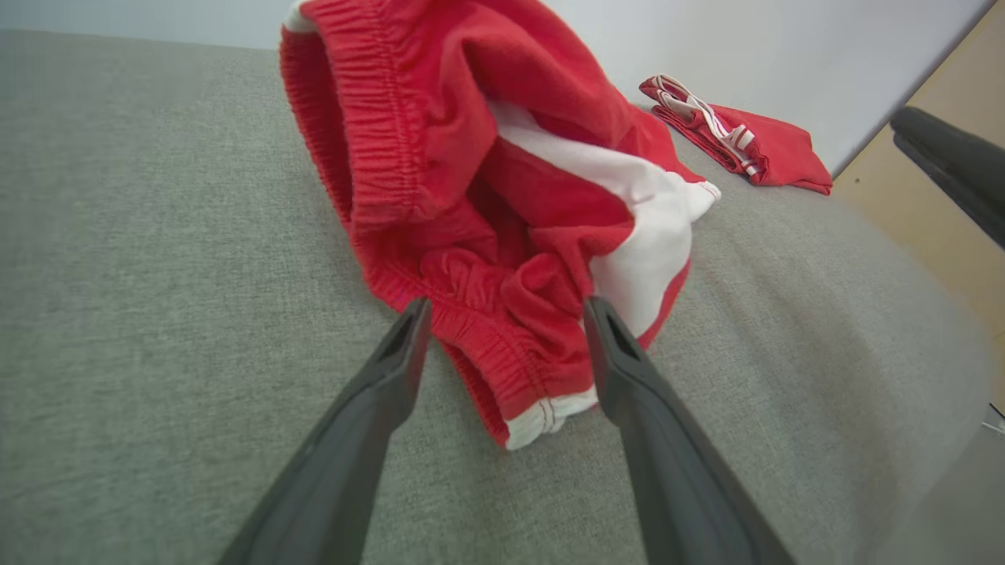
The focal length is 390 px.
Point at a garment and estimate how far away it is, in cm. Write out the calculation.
Pixel: (518, 197)
Edges: (362, 271), (602, 72)
Apparent size = sqrt((602 - 362)^2 + (271 - 72)^2) = 312 px
Actual size ≈ 11.1 cm
Depth = focal length * actual size / apparent size = 390 * 11.1 / 312 = 13.9 cm
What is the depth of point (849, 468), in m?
0.19
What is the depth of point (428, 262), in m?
0.15
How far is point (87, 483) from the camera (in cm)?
9.3
